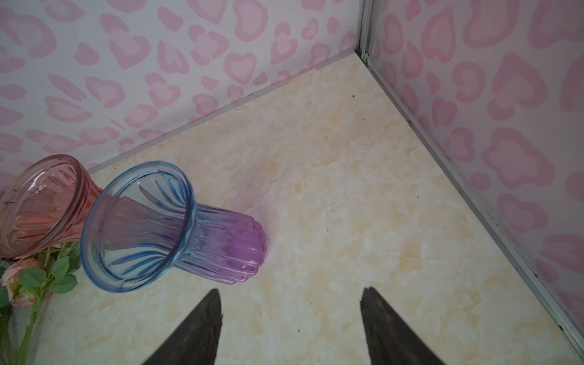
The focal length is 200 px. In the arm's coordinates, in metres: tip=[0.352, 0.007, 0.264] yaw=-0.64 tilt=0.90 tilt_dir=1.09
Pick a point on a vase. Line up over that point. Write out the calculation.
Vase: pixel (49, 198)
Where the gripper would land: (321, 285)
Offset right in the image ≈ -0.285 m
Offset up in the image ≈ 0.090 m
Image right, in the arm's axes = (cos(yaw), sin(yaw)) = (cos(-0.64), sin(-0.64)) = (0.802, -0.597)
Image up, in the arm's axes = (-sin(yaw), cos(yaw)) = (0.597, 0.802)
Move = offset right × image right + offset up × image up = -0.285 × (0.802, -0.597) + 0.090 × (0.597, 0.802) = (-0.175, 0.242) m
Target = tip + move = (0.352, 0.007) + (-0.175, 0.242) = (0.177, 0.249) m
Distance to move = √((-0.175)² + 0.242²) = 0.299 m
Lined up before the move (within 0.02 m)? 0.299 ≥ 0.02, so no
